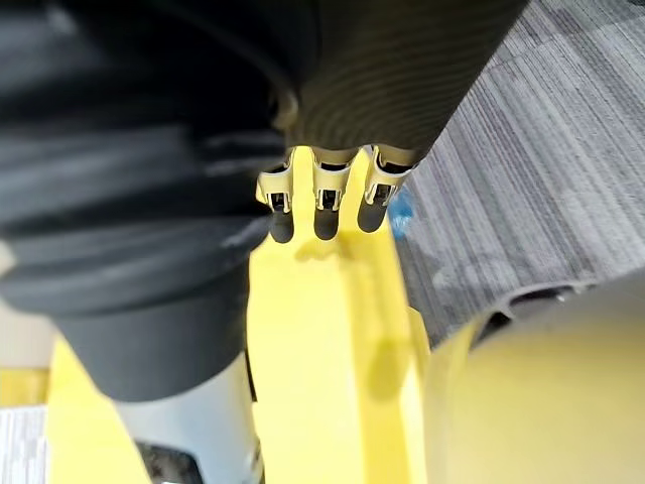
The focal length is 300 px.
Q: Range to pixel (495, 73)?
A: 58.8 centimetres.
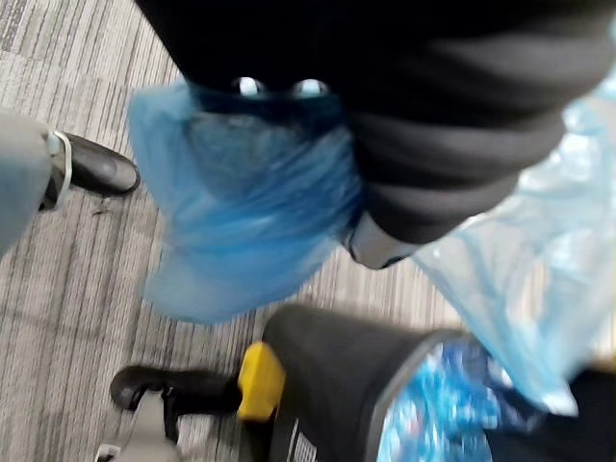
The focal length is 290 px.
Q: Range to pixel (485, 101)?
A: 4.5 centimetres.
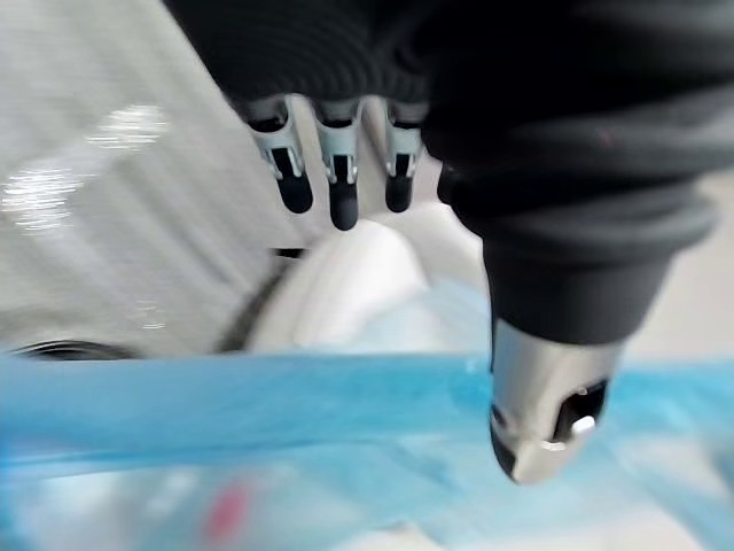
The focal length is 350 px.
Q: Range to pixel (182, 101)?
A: 79.7 centimetres.
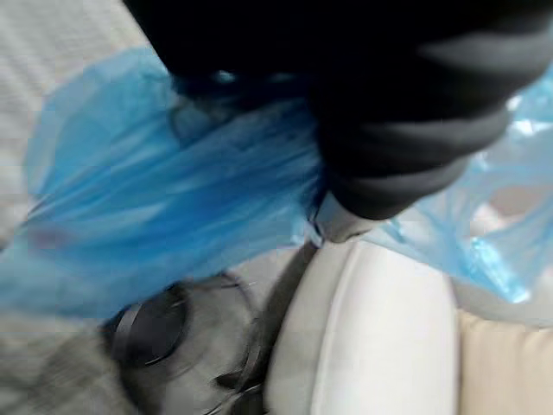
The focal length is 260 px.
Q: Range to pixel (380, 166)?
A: 6.2 centimetres.
